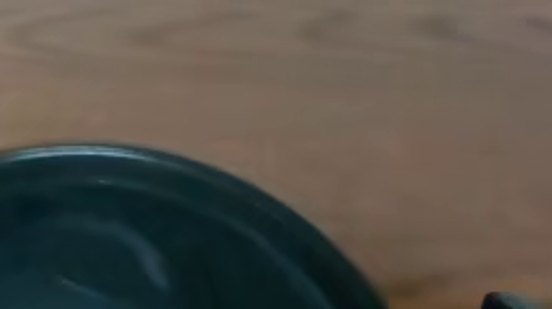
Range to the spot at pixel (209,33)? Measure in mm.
560 millimetres
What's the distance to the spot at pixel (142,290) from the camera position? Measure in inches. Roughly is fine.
15 inches
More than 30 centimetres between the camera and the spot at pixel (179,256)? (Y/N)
Y
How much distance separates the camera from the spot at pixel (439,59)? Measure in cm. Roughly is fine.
55 centimetres
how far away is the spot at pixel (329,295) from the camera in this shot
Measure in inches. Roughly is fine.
15 inches
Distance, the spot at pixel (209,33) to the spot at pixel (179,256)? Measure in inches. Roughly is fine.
9 inches
